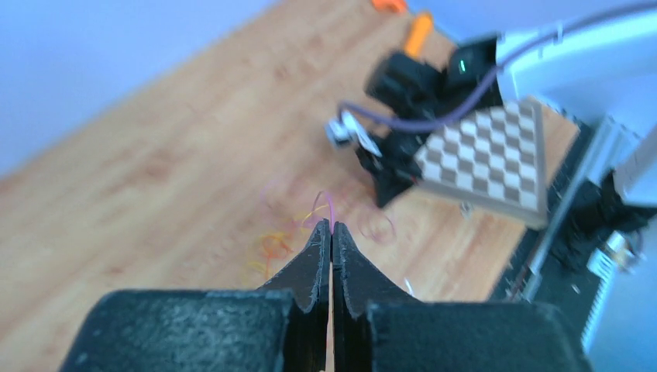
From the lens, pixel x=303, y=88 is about 67cm away.
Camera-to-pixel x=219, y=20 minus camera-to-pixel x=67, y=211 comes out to 16cm.
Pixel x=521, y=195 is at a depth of 61cm.
